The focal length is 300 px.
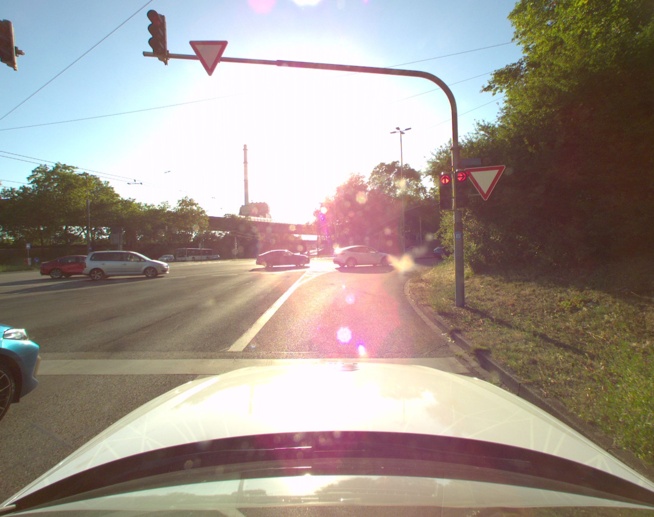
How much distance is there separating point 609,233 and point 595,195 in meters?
1.33

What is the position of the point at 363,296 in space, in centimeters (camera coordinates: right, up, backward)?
(114, -116, -946)

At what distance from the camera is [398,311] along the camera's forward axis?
726 cm

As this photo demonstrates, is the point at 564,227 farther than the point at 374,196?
No

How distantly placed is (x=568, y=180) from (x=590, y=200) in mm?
1071

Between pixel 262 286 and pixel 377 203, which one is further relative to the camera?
pixel 377 203

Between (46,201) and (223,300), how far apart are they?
211ft

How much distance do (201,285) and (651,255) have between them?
14.1 m

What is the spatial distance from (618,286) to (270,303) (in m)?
7.54

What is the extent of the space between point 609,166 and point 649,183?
88 centimetres

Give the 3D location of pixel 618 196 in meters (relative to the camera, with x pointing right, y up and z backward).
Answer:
(6.40, 1.34, -6.58)

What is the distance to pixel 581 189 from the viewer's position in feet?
23.3

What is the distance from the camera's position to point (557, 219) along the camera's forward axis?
308 inches

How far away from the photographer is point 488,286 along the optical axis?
8413mm

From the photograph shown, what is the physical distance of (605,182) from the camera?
6.47 meters

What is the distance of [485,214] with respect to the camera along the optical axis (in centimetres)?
950

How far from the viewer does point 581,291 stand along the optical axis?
5.91 metres

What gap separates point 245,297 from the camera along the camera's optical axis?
965 cm

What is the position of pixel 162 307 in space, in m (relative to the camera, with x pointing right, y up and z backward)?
(-4.52, -1.33, -8.40)

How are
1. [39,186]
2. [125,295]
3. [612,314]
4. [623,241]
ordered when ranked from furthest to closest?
[39,186], [125,295], [623,241], [612,314]

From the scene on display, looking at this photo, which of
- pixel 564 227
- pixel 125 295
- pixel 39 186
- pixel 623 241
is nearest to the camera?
pixel 623 241

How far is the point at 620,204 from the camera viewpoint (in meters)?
6.83
